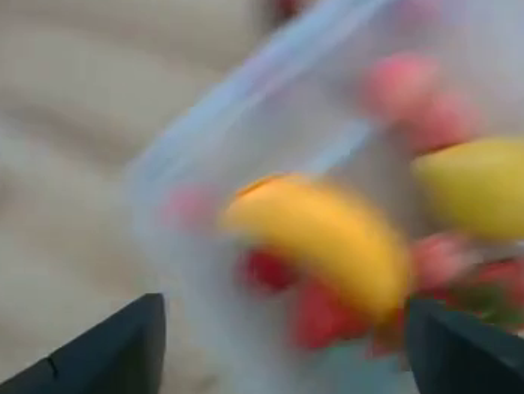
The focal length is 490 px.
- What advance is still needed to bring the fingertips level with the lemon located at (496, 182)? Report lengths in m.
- Approximately 0.103 m
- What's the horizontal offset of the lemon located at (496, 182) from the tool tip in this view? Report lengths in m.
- 0.091 m to the right
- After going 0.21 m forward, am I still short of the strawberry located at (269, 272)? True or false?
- False
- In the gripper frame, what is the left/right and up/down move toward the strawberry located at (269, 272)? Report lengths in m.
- 0.003 m to the left, 0.043 m down
